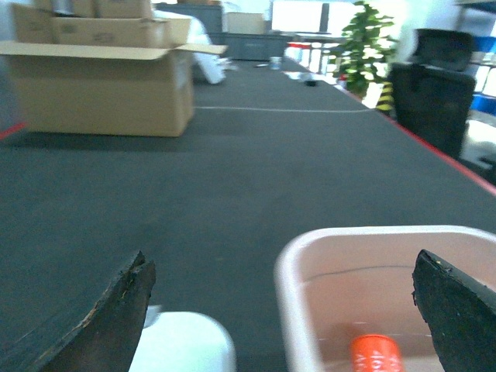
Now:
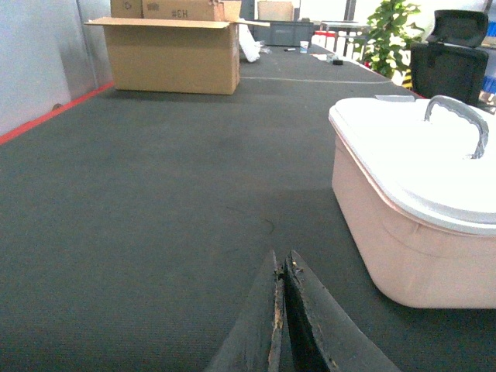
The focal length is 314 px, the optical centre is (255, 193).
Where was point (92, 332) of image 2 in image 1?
out of view
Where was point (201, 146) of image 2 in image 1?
[105, 246]
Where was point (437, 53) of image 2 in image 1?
[420, 77]
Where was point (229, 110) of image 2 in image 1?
[168, 165]
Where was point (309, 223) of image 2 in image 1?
out of view
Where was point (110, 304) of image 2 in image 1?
out of view
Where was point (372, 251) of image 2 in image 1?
out of view
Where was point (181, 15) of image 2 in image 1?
[105, 40]
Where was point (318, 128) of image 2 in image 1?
[282, 195]
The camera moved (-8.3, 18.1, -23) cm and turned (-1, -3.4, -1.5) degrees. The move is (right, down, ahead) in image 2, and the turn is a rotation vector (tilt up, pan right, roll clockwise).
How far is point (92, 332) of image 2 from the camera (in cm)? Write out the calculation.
Same point in image 1: out of view, so can't triangulate
Depth by eye ≈ 31.9 cm
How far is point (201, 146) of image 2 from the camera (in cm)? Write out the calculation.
Same point in image 1: (105, 246)
Lens distortion: small
Without the rotation = (105, 246) rotated by (1, 3.4, 1.5) degrees = (126, 235)
Disparity in y = 235 - 146 = 89 px
Pixels from centre = 235 - 193 = 42 px
Depth = (focal length × move down - pixels from centre × move ahead) / disparity = (314 × 18.1 - 42 × (-23)) / 89 = (5683.4 - (-966)) / 89 = 6649.4 / 89 = 74.7 cm
